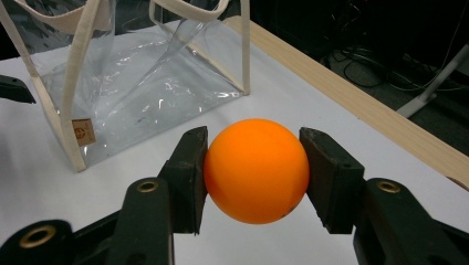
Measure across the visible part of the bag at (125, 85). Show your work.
Physical size: about 31.0 cm
Edges: (34, 85), (248, 85)
Size in the image = 248 - 34 = 214 px
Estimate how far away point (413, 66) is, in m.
1.616
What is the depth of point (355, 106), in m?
0.405
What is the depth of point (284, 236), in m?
0.236
